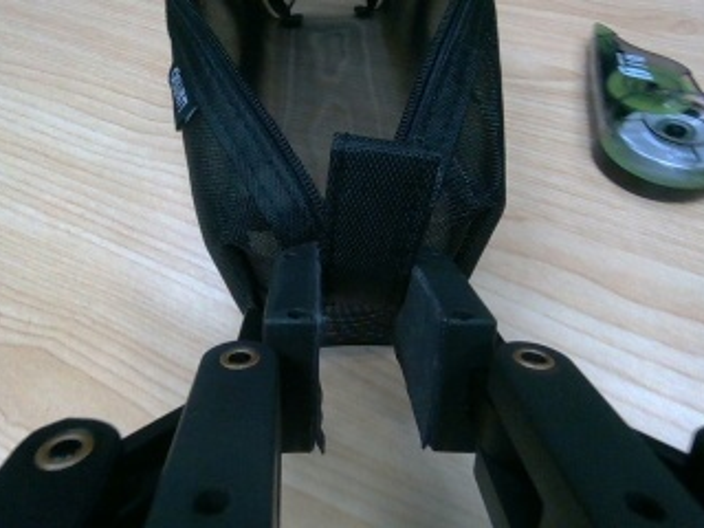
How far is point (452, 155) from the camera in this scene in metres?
0.095

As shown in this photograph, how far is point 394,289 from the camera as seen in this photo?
0.096 metres

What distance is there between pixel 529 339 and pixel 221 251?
103mm

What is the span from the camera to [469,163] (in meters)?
0.097

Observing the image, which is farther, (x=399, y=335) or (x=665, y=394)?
(x=665, y=394)

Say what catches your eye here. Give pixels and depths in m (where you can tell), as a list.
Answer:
- black mesh-cloth pouch (243, 188)
- pale wooden table (12, 221): 0.180 m

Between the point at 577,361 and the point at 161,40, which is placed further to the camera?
the point at 161,40

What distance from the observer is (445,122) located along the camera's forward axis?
9.5 centimetres

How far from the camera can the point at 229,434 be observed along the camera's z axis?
0.056 metres

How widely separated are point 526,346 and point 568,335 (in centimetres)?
8.7

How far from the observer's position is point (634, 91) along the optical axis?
0.199 meters

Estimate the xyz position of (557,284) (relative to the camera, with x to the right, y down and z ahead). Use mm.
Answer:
(68, 7, 165)

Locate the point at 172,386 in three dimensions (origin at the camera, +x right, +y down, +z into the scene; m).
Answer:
(-0.055, 0.038, 0.143)

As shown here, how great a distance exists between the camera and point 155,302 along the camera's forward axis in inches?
6.28

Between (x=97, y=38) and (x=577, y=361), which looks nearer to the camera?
(x=577, y=361)

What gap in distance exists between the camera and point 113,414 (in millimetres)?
138

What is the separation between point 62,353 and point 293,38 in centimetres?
17.8
